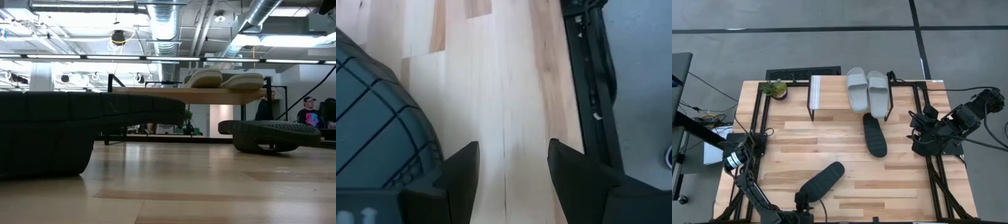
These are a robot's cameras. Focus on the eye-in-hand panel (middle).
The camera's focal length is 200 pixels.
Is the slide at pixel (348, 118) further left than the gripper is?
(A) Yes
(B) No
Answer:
A
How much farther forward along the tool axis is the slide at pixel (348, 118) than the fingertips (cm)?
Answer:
1.6 centimeters
